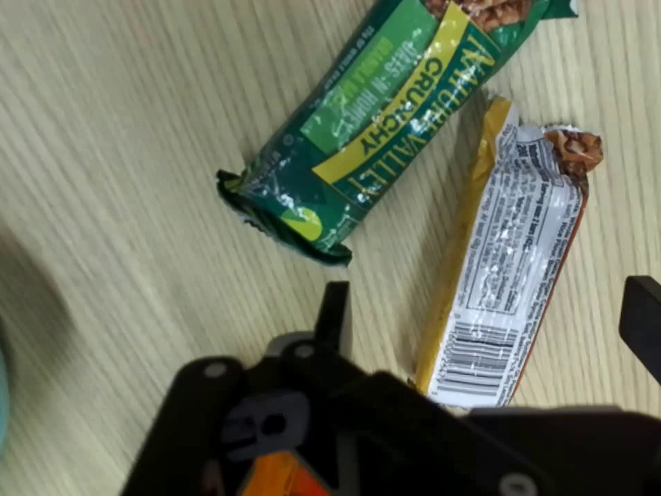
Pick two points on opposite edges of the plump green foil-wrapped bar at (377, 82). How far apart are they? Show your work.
True size: about 3.9 cm
Endpoints: (342, 50), (435, 135)
Size in the image = sqrt((435 - 342)^2 + (135 - 50)^2) = 126 px
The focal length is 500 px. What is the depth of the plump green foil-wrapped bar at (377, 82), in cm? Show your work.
Depth = focal length * true size / size in the image = 500 * 3.9 / 126 = 15.5 cm
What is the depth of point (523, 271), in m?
0.18
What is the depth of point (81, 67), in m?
0.16
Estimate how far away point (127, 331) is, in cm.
20.2
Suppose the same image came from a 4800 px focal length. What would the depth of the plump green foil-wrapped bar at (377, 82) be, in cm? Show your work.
Depth = focal length * true size / size in the image = 4800 * 3.9 / 126 = 148.6 cm
